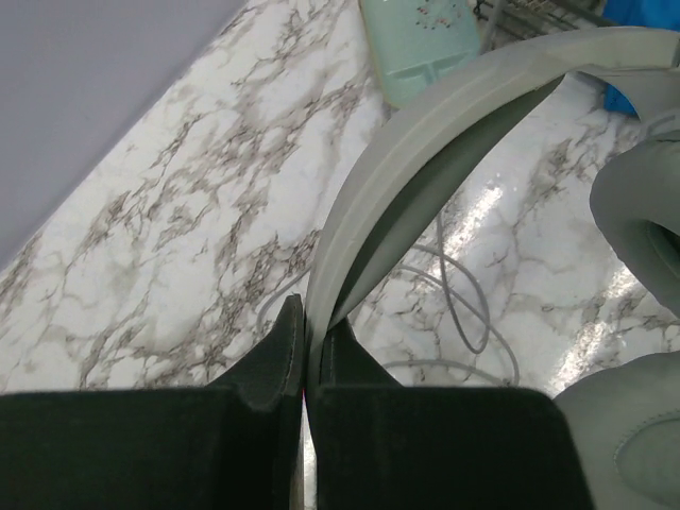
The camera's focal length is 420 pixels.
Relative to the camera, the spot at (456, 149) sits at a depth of 0.106 m.
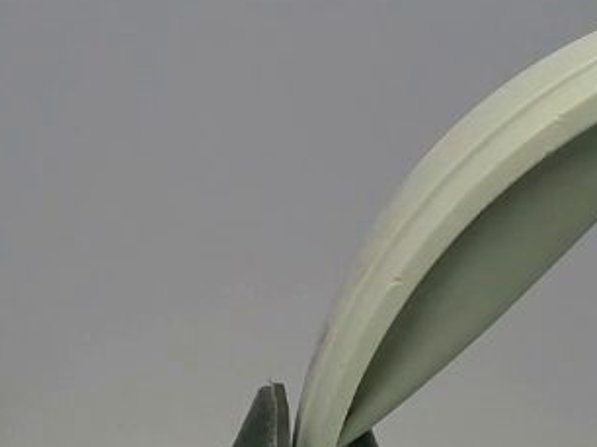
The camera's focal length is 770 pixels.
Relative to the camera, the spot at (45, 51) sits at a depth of 0.574 m.
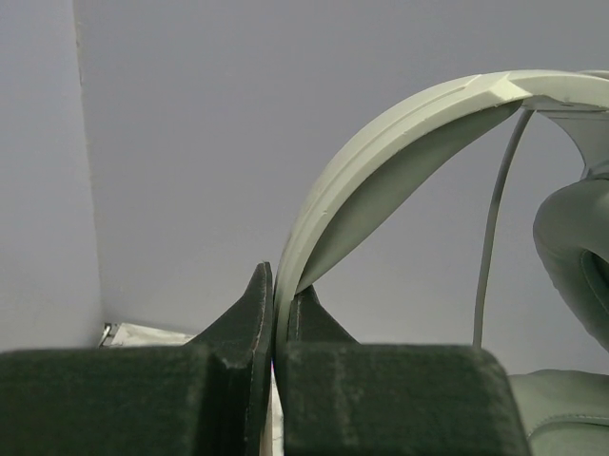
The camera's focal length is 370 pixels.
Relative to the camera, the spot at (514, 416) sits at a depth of 0.032 m.
